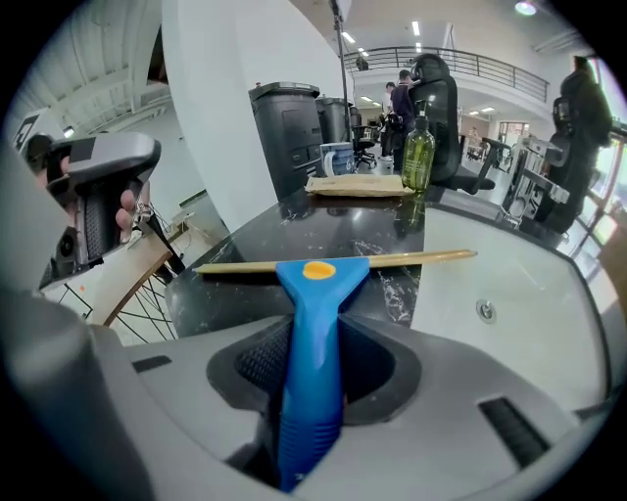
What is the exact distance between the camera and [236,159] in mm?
511

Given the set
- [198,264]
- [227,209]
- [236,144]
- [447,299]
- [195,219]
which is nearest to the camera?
[447,299]

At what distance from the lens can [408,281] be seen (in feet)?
0.445

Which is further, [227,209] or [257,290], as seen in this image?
[227,209]

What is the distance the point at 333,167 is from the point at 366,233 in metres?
0.205

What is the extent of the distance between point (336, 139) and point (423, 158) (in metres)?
1.517

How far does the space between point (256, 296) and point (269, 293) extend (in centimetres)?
1.6

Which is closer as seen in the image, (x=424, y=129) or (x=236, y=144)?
(x=424, y=129)

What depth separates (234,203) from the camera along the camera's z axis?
576 mm

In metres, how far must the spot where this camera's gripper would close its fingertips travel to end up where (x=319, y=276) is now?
0.034

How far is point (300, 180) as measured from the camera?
1.027m

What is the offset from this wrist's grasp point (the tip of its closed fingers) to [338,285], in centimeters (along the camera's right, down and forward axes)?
(2.5, -2.1, 1.1)

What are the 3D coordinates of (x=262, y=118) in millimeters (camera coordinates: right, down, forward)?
(-315, -738, 674)

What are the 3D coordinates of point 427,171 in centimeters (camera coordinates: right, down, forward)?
(23.1, -15.4, 24.6)

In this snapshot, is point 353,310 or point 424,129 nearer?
point 353,310

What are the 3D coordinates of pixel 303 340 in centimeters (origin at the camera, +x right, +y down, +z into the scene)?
(-0.9, 6.5, 9.1)

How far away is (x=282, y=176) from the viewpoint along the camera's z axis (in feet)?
2.973

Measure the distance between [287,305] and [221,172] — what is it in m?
0.603

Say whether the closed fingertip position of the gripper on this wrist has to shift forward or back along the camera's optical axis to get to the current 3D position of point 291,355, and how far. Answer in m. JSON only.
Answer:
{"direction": "back", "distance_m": 0.020}

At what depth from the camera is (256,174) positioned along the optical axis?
60.9 cm

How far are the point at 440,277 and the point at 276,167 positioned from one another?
975mm

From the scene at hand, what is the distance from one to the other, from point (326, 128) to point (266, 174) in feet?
3.857

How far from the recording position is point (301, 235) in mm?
213

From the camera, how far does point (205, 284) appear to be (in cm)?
16.4

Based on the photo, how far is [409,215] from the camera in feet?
0.713

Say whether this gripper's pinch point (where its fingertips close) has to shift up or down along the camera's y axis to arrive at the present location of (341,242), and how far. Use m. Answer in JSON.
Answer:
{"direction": "up", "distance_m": 0.058}

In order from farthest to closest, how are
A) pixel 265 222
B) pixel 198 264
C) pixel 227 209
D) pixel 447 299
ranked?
1. pixel 227 209
2. pixel 265 222
3. pixel 198 264
4. pixel 447 299
